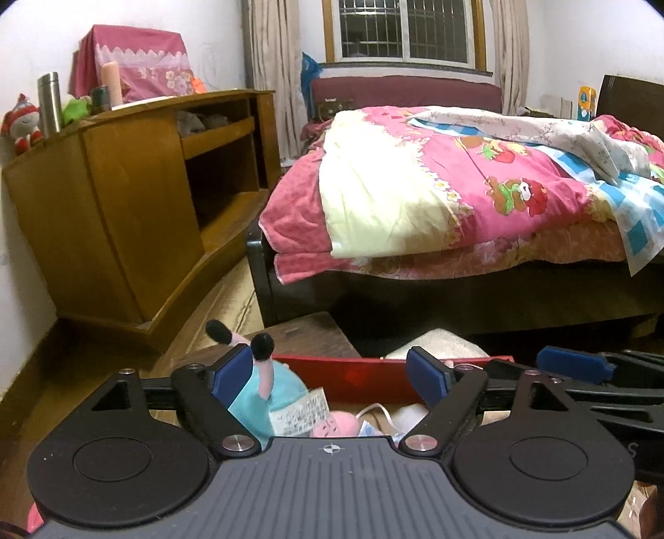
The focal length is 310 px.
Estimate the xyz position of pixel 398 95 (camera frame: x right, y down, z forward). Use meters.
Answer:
(0.563, -1.552, 2.230)

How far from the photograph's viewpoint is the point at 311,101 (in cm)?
236.4

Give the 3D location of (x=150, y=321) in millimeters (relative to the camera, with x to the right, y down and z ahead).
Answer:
(-455, 105, 685)

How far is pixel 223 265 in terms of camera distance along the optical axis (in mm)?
1045

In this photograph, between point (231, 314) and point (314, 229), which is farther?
point (231, 314)

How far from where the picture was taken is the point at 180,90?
3.743ft

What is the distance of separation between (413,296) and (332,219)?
18.0cm

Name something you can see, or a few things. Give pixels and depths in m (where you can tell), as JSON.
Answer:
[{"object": "red box", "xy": [374, 371], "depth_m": 0.320}, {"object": "teal dress", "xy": [270, 394], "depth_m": 0.201}, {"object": "white cushion", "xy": [440, 344], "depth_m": 0.418}, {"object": "bed", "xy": [477, 187], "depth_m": 0.408}, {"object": "steel flask", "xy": [49, 104]}, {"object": "wooden cabinet", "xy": [137, 199], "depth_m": 0.612}]

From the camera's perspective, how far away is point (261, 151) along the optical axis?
139.6 centimetres

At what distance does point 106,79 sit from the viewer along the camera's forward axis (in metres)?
0.580

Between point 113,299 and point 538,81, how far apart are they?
138.72 inches

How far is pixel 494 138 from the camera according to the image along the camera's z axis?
622 millimetres

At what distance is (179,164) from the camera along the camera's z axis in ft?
2.492

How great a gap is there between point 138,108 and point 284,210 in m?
0.480

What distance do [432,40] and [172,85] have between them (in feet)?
8.068

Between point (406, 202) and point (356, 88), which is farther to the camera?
point (356, 88)

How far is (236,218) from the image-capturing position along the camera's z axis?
3.915 ft

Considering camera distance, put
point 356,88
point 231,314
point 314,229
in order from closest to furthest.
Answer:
point 314,229
point 231,314
point 356,88
